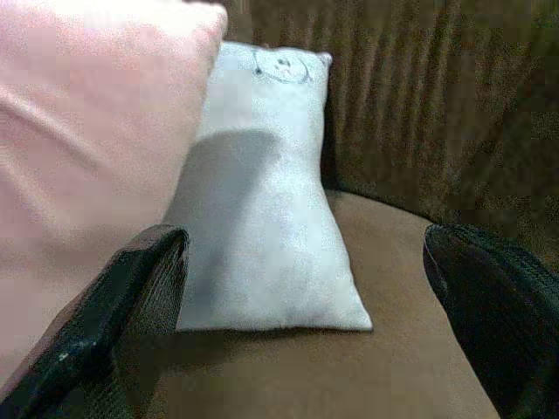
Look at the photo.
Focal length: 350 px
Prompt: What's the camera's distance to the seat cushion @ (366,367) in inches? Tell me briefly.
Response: It's 14.9 inches away.

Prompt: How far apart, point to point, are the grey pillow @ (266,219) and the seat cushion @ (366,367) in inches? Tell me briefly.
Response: The distance is about 7.5 inches.

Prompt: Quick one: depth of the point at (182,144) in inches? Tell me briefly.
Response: Looks like 9.1 inches.

